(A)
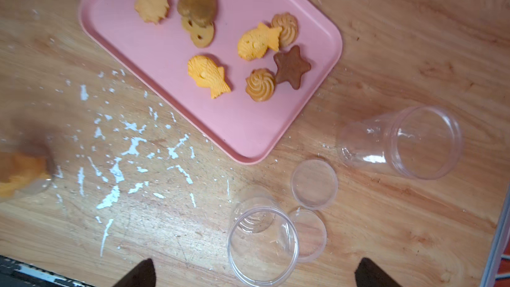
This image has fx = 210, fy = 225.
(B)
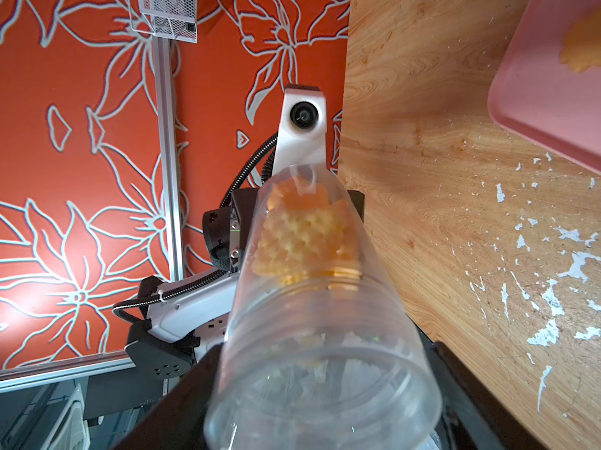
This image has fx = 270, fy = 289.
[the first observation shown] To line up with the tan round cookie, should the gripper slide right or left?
left

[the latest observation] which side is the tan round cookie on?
right

